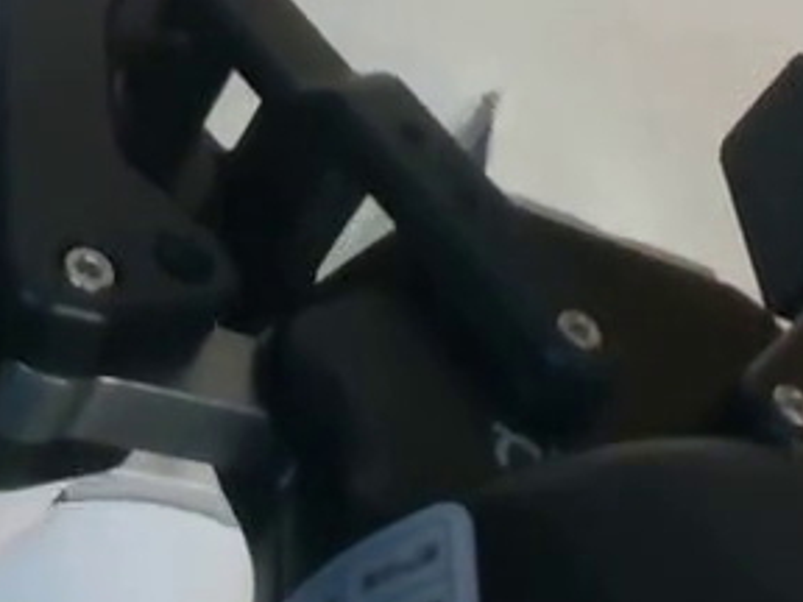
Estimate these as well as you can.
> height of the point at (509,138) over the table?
~0.0 cm
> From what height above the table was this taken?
~37.5 cm
